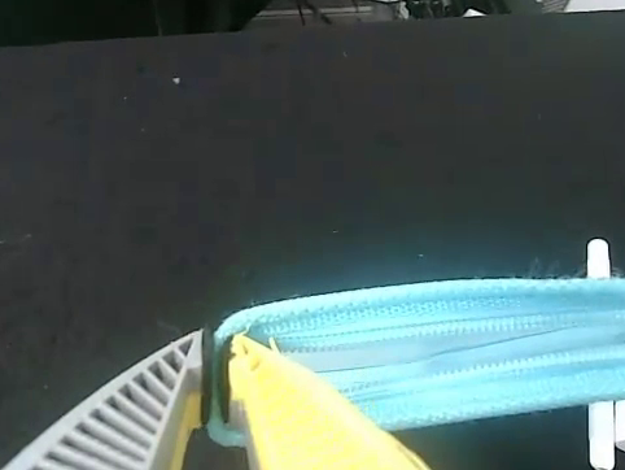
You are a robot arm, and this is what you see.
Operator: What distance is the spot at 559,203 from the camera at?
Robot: 39.8 centimeters.
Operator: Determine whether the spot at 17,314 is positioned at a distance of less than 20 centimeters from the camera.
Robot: No.
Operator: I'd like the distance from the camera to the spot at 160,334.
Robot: 34.0 centimeters.
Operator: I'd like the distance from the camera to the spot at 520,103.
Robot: 44.1 centimeters.
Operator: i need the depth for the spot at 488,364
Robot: 15.8 centimeters.
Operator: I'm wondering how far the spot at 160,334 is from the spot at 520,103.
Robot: 30.2 centimeters.
